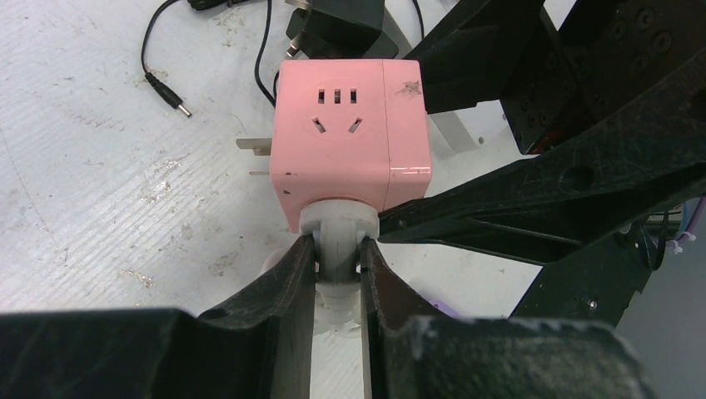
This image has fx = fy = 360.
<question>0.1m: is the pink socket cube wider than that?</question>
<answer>no</answer>
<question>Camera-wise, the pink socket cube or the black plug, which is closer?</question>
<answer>the pink socket cube</answer>
